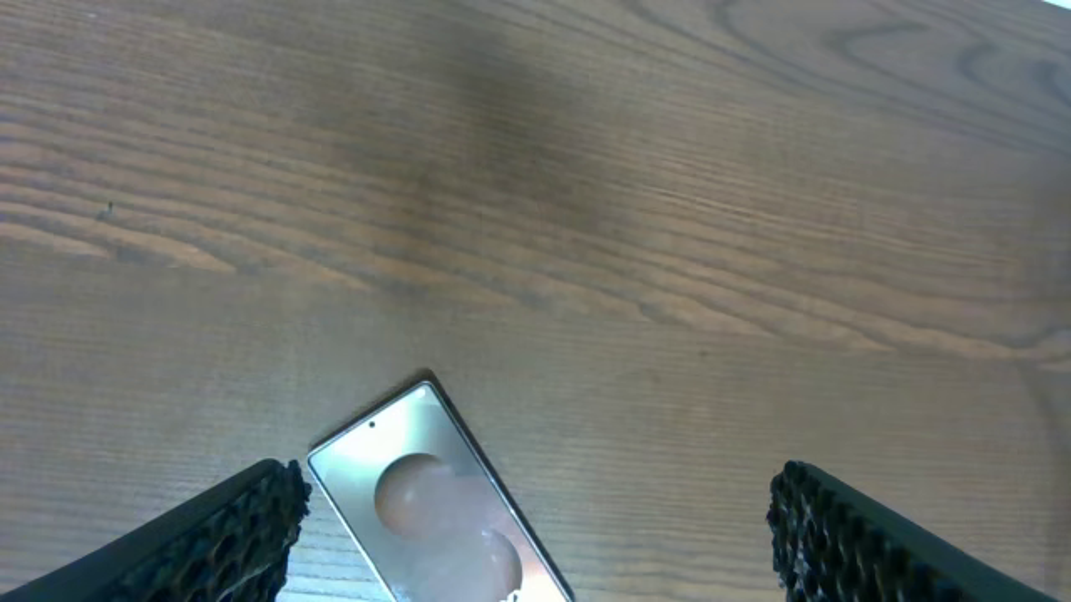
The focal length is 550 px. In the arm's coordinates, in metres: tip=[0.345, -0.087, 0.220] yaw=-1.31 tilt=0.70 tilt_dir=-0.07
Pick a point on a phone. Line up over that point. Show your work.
Phone: pixel (404, 474)
Going straight down, the gripper lands at: (433, 435)
Error right in the image ≈ -0.015 m
Error up in the image ≈ -0.021 m
Image right, in the arm's axes = (cos(yaw), sin(yaw)) = (cos(-1.31), sin(-1.31)) = (0.258, -0.966)
Image up, in the arm's axes = (-sin(yaw), cos(yaw)) = (0.966, 0.258)
Move = error right * image right + error up * image up = -0.015 * (0.258, -0.966) + (-0.021) * (0.966, 0.258) = (-0.024, 0.009) m
New position = tip + move = (0.345, -0.087) + (-0.024, 0.009) = (0.321, -0.078) m
Length of the move = sqrt((-0.024)^2 + 0.009^2) = 0.026 m
Lined up before the move (within 0.02 m)? 0.026 >= 0.02, so no
